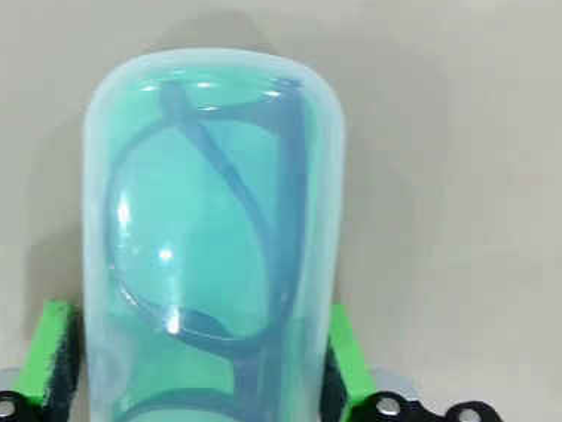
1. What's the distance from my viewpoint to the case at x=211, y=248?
127 mm
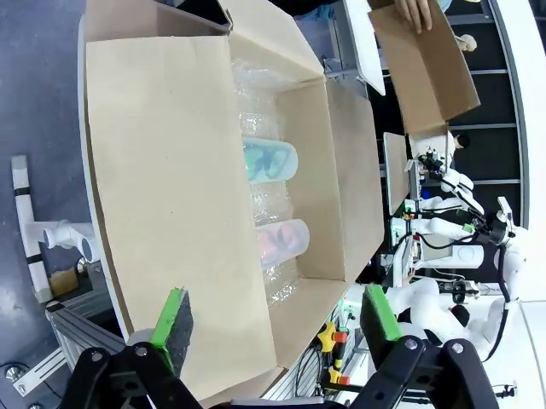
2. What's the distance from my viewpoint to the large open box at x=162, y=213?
229 mm
